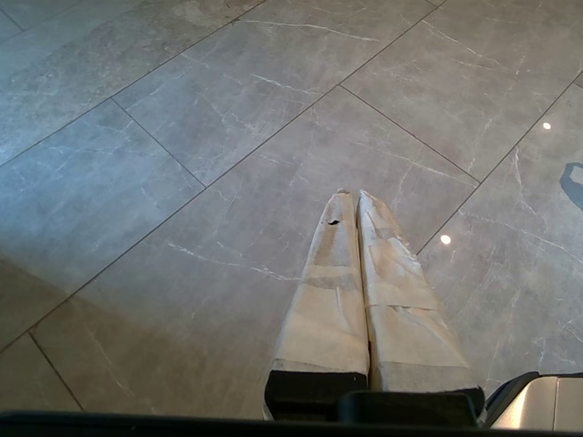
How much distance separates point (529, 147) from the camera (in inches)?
34.03

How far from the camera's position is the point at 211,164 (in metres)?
0.89

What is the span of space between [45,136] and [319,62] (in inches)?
26.74

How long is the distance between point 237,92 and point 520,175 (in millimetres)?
688

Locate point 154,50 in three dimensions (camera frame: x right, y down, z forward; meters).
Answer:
(-0.360, -0.444, 1.071)

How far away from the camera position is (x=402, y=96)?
3.126 ft

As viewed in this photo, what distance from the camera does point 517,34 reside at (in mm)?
1037

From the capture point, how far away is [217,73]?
40.17 inches

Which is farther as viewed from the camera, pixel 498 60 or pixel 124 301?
pixel 498 60

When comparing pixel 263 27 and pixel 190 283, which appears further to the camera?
pixel 263 27

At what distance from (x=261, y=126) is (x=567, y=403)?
76.6 centimetres

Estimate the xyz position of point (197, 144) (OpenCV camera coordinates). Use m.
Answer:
(-0.211, -0.167, 0.914)

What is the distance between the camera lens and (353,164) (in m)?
0.87

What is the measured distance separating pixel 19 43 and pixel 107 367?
936mm

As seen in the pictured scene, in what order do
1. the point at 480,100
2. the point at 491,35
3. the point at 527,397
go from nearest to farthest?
1. the point at 527,397
2. the point at 480,100
3. the point at 491,35

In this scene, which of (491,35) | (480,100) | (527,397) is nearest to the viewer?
(527,397)

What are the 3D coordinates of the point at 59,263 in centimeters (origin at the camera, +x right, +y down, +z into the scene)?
(-45.1, 8.9, 79.5)

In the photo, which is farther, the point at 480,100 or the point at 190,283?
the point at 480,100

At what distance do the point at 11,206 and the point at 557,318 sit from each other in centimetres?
111.2

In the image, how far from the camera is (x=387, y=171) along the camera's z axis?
0.85 m

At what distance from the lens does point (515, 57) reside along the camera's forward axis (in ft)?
3.28

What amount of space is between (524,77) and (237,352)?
3.105 ft

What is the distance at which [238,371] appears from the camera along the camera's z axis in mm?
679
